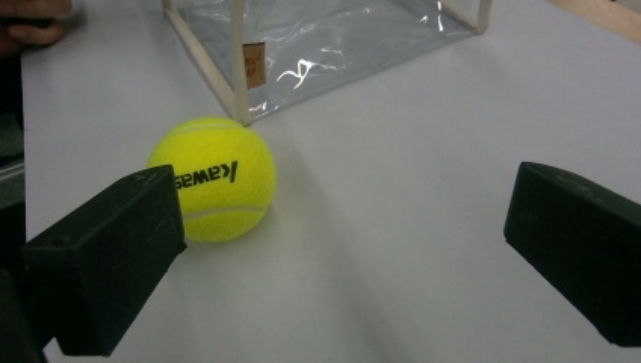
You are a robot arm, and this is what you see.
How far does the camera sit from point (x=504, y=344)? around 160 millimetres
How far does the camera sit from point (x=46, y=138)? around 249 millimetres
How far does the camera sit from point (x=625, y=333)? around 62 millimetres
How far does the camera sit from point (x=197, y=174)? around 148 millimetres
